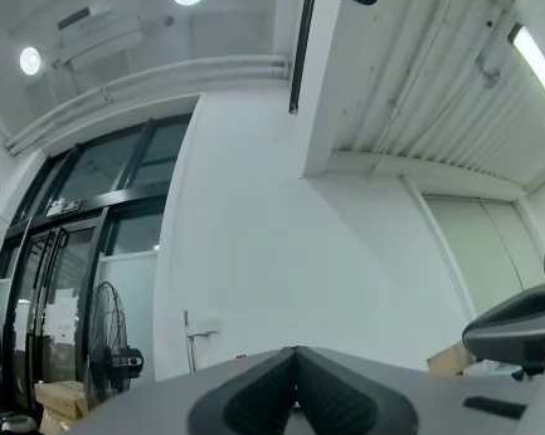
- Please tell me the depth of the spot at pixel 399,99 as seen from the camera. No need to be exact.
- The spot at pixel 399,99 sits 129 cm from the camera.
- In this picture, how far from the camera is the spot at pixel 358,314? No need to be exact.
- From the viewpoint of this photo, the spot at pixel 358,314 is 100 cm away.
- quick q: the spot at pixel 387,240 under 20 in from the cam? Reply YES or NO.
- NO
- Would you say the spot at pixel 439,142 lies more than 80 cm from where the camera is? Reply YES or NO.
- YES
